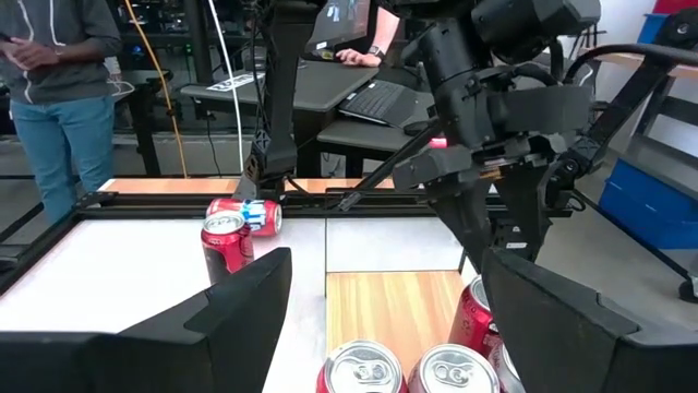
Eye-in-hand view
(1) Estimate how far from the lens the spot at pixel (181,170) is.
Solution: 98.8 inches
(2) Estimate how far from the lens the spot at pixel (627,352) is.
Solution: 2.2 inches
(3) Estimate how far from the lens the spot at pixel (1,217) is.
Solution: 79.9 inches
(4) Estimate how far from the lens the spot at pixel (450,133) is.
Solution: 11.9 inches
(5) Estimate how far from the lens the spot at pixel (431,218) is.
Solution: 28.6 inches
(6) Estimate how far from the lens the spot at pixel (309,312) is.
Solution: 19.7 inches
